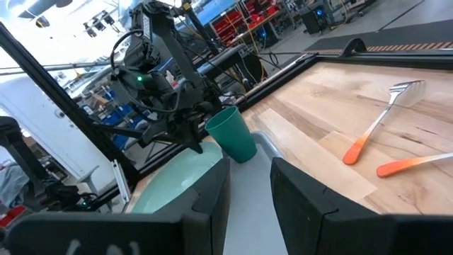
On the screen, to get to the fork at pixel 398,88, which vertical direction does the orange-handled spoon at pixel 395,166 need to take?
(1) down
(2) up
2

To sit in the horizontal centre of the image, should the orange-handled spoon at pixel 395,166 move right or left?
(1) right
(2) left
2

Select farther or closer: relative to the camera, which way must the orange-handled spoon at pixel 395,166 move to reach the fork at pixel 398,88?
(1) closer
(2) farther
2

